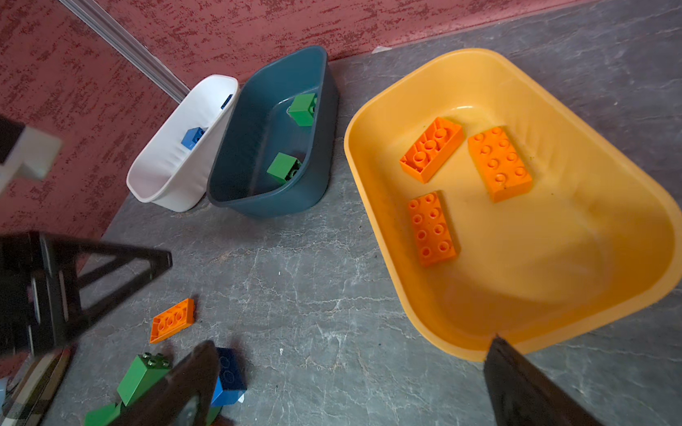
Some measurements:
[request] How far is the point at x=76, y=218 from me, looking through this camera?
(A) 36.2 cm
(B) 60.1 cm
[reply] B
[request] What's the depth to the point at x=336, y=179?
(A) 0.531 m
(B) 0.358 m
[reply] B
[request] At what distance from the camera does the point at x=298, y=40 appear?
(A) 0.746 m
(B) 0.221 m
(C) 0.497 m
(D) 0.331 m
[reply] C
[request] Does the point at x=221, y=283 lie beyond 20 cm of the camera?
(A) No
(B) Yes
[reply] B
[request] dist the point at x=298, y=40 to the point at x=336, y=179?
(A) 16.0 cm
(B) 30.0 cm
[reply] B
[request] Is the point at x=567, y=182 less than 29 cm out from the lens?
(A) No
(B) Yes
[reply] B
